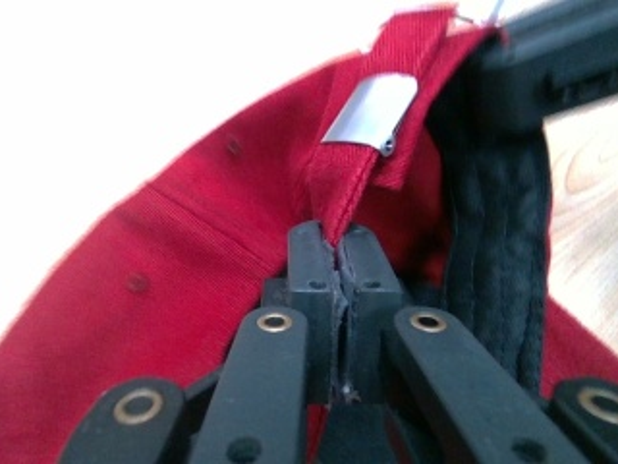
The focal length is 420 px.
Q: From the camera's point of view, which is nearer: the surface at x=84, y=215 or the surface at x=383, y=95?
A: The surface at x=383, y=95
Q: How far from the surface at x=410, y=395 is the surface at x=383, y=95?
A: Roughly 6.5 cm
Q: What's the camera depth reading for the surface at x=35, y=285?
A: Roughly 17.3 cm
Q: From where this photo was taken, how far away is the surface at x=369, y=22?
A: Roughly 31.8 cm
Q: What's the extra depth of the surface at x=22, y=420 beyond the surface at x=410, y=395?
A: Roughly 3.9 cm
